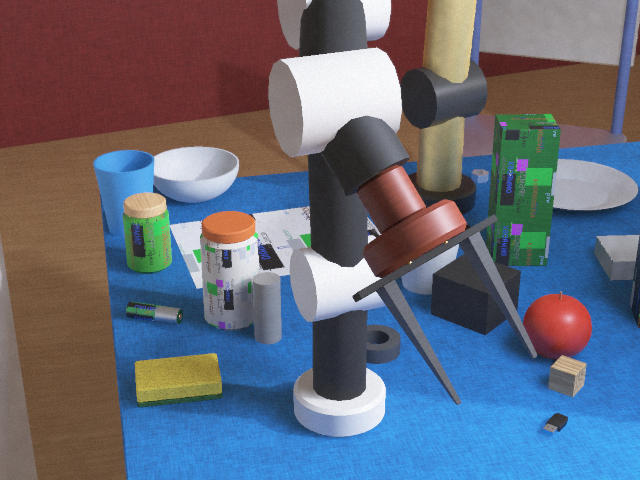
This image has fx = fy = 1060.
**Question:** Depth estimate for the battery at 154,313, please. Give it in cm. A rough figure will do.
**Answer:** 135 cm.

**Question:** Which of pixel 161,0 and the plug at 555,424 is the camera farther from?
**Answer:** Pixel 161,0.

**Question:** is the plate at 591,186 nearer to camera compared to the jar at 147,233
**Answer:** No.

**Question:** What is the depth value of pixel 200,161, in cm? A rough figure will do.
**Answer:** 176 cm.

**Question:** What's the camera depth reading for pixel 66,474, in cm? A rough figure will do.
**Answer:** 221 cm.

